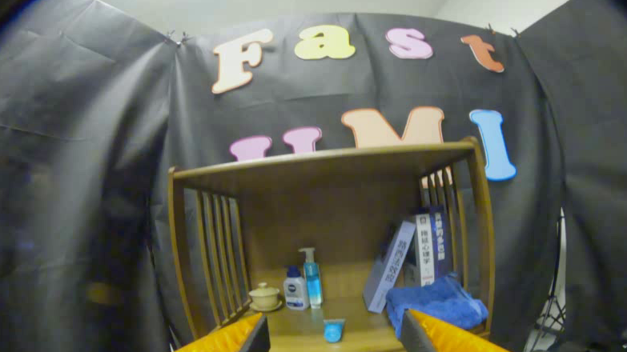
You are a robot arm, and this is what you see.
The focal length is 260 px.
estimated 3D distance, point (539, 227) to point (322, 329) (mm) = 949
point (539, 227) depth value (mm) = 744
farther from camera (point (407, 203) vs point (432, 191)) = point (407, 203)
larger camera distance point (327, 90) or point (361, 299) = point (327, 90)
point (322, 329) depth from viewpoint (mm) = 468
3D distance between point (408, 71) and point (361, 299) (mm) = 972
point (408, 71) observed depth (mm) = 941
